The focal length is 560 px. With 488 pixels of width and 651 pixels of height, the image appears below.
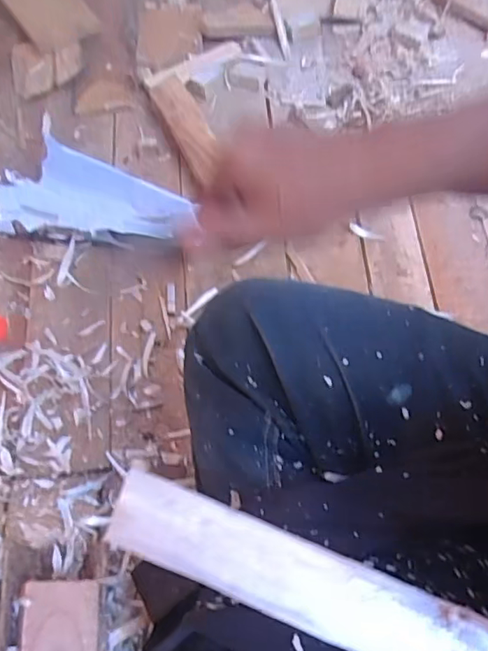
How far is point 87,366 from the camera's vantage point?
24.90 inches

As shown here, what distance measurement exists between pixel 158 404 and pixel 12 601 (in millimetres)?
239

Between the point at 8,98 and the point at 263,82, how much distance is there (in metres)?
0.352

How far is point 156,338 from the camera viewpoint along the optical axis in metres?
0.652

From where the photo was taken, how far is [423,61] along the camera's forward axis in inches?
35.28

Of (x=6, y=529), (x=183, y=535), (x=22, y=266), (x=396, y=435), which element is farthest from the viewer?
(x=22, y=266)

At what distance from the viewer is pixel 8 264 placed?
701 millimetres

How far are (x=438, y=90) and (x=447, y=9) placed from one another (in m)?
0.166

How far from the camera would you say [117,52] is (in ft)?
2.866

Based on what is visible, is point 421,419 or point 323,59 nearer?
point 421,419

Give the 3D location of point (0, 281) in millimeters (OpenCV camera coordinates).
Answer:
(-285, -43, 686)

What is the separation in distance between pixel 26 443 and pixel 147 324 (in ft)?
0.613

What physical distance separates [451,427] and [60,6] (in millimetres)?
819

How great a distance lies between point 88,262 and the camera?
2.286 ft

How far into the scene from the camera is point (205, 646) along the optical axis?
33.7 centimetres

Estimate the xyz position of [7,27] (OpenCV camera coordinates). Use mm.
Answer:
(-336, -409, 903)

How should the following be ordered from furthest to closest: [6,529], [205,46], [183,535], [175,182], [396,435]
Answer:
1. [205,46]
2. [175,182]
3. [6,529]
4. [396,435]
5. [183,535]

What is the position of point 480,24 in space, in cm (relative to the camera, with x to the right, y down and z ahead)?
(36.4, -44.2, 93.6)

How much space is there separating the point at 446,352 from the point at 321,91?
55.7cm

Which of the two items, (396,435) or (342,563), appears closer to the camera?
(342,563)

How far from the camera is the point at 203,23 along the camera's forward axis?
0.907 m

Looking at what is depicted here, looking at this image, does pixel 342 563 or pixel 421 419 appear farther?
pixel 421 419

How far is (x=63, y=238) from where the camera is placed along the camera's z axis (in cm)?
70.3
